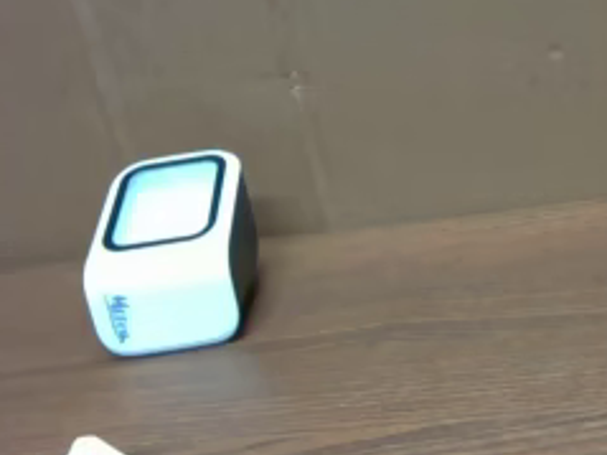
the spot at column 471, row 308 camera range (m) = 0.505
larger camera distance the spot at column 491, row 433 or the spot at column 361, row 296 = spot at column 361, row 296
closest between the spot at column 214, row 90 and the spot at column 161, row 258 = spot at column 161, row 258
the spot at column 496, row 268 depth estimate (m) = 0.546
lens-to-spot at column 290, row 377 distance (m) = 0.487
Distance (the spot at column 214, row 90, the spot at column 161, row 258) (m) = 0.173
distance between the spot at column 491, row 433 and the spot at column 471, row 308 (m) = 0.124
